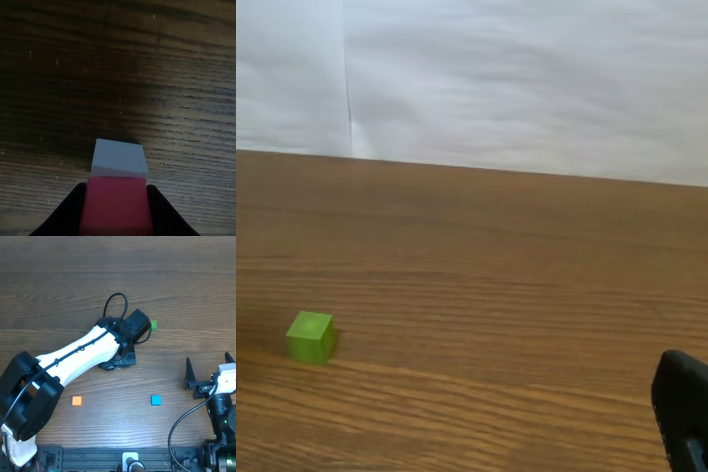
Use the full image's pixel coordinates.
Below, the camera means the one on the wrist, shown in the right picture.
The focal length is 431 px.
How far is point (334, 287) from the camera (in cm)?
39.4
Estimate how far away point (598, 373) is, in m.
0.316
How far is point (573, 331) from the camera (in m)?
0.353
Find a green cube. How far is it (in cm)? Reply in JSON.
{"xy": [309, 333], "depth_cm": 30.6}
